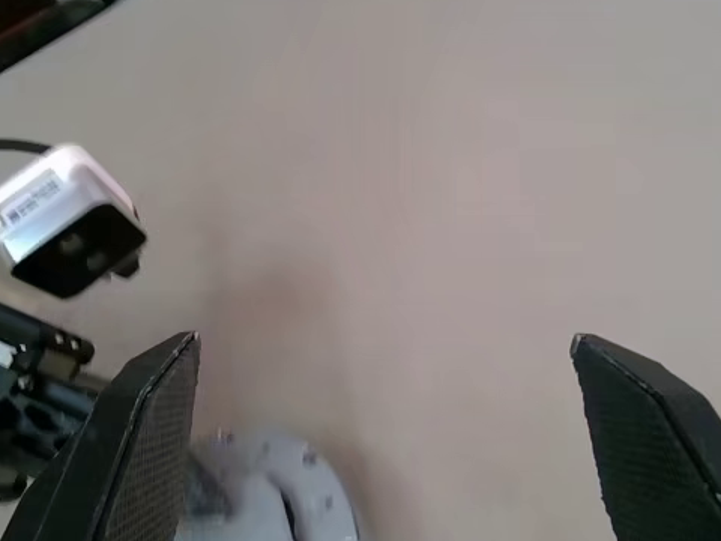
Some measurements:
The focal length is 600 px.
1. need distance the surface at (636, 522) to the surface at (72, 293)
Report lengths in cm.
about 19.8 centimeters
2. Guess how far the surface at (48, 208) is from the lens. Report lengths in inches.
about 7.5 inches
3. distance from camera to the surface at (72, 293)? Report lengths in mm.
about 215 millimeters
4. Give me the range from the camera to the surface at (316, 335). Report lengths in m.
about 0.270 meters
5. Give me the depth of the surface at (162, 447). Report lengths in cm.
about 7.9 centimeters
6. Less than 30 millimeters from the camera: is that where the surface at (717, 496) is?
no
